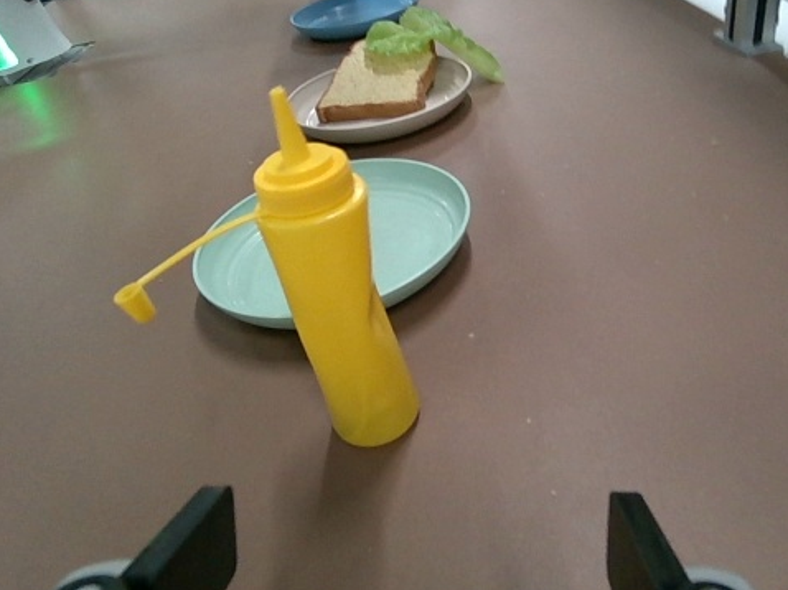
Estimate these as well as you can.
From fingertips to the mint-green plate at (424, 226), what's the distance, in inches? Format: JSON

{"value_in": 12.6}

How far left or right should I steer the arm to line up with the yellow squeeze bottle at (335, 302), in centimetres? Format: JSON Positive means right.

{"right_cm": -4.5}

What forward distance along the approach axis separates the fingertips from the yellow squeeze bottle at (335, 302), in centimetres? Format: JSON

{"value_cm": 11.3}

